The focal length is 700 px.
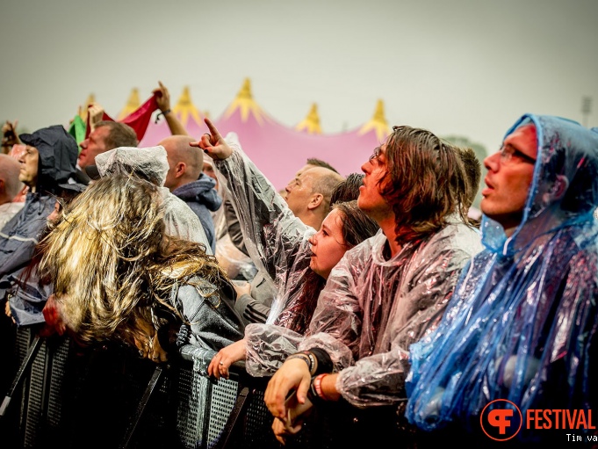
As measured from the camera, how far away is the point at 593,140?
171 centimetres

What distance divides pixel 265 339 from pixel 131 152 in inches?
68.5

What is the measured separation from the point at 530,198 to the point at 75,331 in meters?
2.03

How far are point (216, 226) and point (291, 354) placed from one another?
302 centimetres

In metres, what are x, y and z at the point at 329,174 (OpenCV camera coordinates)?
(0.16, -0.26, 3.58)

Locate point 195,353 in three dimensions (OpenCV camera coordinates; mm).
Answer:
(-391, 487, 2643)

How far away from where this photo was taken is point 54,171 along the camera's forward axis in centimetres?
453

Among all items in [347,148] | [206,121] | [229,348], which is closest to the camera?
[229,348]

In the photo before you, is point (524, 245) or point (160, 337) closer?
point (524, 245)

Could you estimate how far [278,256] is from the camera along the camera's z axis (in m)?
2.95

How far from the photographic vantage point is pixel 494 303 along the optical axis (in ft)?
5.74

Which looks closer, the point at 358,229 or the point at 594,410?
the point at 594,410

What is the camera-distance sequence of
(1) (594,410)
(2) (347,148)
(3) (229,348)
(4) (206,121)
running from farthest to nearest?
(2) (347,148) > (4) (206,121) > (3) (229,348) > (1) (594,410)

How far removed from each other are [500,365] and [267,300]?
1852 mm

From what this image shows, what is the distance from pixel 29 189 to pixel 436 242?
4091mm

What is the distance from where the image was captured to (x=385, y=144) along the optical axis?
2.23 metres

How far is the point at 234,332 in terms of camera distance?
293 cm

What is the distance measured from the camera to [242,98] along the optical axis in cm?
950

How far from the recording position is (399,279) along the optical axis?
212 cm

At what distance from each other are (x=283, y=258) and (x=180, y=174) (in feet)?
5.42

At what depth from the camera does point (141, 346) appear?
2834mm

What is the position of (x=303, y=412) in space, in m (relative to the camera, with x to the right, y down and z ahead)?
(0.01, 0.55, 2.03)

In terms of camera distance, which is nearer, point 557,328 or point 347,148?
point 557,328
